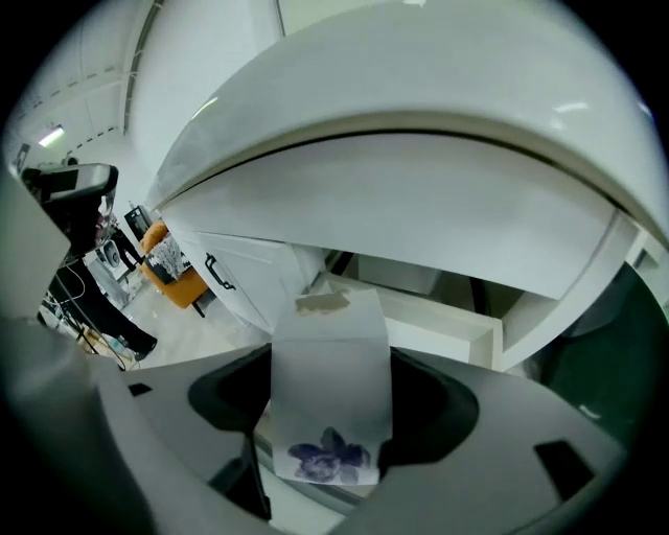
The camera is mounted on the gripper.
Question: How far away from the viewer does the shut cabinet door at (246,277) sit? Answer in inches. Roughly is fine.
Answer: 12 inches

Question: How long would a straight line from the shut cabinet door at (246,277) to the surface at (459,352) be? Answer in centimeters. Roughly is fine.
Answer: 40 centimeters

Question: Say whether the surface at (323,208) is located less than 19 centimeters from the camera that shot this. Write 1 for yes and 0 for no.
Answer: 1

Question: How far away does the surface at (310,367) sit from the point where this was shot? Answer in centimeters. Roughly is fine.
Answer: 8 centimeters

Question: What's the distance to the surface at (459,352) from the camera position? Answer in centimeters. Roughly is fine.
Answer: 17 centimeters

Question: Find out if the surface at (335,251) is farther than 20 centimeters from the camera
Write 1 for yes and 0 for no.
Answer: 1

